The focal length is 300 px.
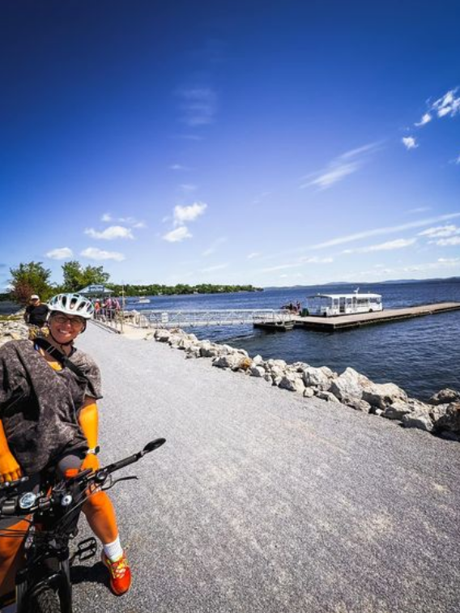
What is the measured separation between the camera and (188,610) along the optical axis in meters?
2.55

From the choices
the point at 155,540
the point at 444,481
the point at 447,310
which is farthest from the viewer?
the point at 447,310

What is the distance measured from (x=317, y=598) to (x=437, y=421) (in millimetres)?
4530

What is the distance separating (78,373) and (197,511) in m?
2.48

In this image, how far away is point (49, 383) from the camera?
2316mm

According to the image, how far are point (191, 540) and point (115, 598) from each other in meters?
0.84

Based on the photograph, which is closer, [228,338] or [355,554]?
[355,554]

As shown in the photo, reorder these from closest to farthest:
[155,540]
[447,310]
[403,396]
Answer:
[155,540]
[403,396]
[447,310]

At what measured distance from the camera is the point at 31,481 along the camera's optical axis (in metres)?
2.24

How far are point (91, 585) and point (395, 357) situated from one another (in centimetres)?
1954

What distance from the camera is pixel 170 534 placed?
339cm

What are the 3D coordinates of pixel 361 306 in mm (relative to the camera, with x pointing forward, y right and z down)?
(38707, 17299, 166)

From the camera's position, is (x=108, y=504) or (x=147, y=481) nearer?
(x=108, y=504)

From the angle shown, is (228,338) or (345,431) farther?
(228,338)

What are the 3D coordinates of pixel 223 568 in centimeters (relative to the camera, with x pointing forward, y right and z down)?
(294, -6, 259)

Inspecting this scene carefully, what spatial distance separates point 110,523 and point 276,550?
1.72 meters

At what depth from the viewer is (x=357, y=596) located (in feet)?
8.42

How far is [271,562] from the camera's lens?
295cm

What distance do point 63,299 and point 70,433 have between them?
3.55 ft

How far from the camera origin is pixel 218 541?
128 inches

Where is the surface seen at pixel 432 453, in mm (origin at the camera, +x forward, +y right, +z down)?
(4804, 3359, 2453)

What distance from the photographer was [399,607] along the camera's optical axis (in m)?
2.46

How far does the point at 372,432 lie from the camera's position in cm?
564
